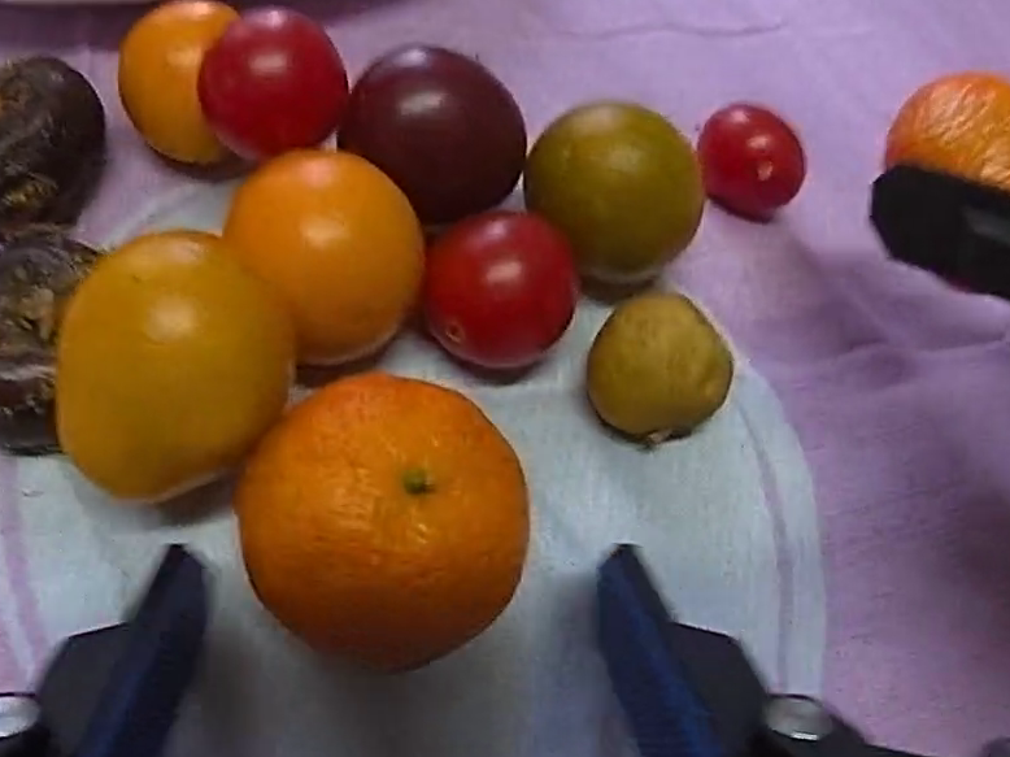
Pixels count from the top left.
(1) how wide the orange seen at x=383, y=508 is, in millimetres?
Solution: 41 mm
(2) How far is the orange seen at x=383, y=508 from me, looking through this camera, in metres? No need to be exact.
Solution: 0.10 m
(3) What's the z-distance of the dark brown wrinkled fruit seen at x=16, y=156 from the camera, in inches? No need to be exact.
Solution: 6 in
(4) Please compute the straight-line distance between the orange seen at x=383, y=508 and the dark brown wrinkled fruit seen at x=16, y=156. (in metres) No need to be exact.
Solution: 0.11 m
